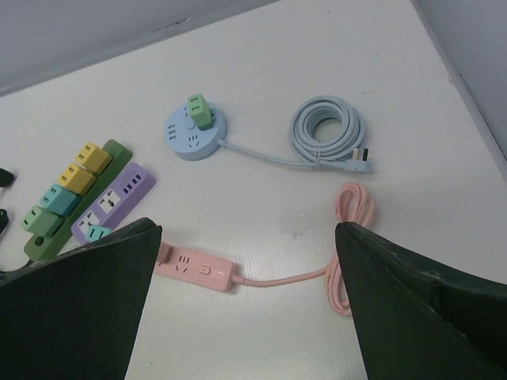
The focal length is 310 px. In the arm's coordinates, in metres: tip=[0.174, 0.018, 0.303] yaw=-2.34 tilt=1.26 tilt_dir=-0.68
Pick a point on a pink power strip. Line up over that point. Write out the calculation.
Pink power strip: at (184, 264)
Where the gripper would land: (308, 281)
Error right in the picture ≈ -0.173 m
Error up in the picture ≈ 0.023 m
Picture right, in the arm's axes = (cos(yaw), sin(yaw)) = (cos(-2.34), sin(-2.34)) = (-0.696, -0.718)
Picture up, in the arm's axes = (-sin(yaw), cos(yaw)) = (0.718, -0.696)
Move = error right * picture right + error up * picture up = -0.173 * (-0.696, -0.718) + 0.023 * (0.718, -0.696) = (0.137, 0.108) m
Target = tip + move = (0.174, 0.018) + (0.137, 0.108) = (0.311, 0.126) m
Length of the move = sqrt(0.137^2 + 0.108^2) = 0.174 m
Already lined up (within 0.02 m)? 0.174 >= 0.02, so no
